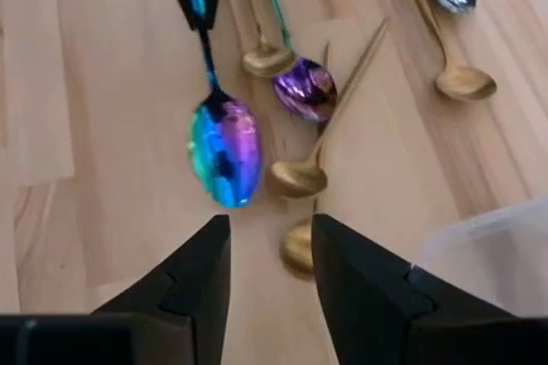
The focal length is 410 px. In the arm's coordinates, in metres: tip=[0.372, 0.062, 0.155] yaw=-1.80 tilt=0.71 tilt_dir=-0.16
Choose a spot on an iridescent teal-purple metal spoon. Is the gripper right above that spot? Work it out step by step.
Iridescent teal-purple metal spoon: pixel (224, 150)
Where the gripper would land: (269, 277)
Offset right in the image ≈ -0.028 m
Offset up in the image ≈ 0.076 m
Image right, in the arm's axes = (cos(yaw), sin(yaw)) = (cos(-1.80), sin(-1.80)) = (-0.227, -0.974)
Image up, in the arm's axes = (-sin(yaw), cos(yaw)) = (0.974, -0.227)
Move = offset right × image right + offset up × image up = -0.028 × (-0.227, -0.974) + 0.076 × (0.974, -0.227) = (0.080, 0.010) m
New position = tip + move = (0.372, 0.062) + (0.080, 0.010) = (0.452, 0.072) m
Distance to move = √(0.080² + 0.010²) = 0.081 m
Lined up (within 0.02 m)? 0.081 ≥ 0.02, so no
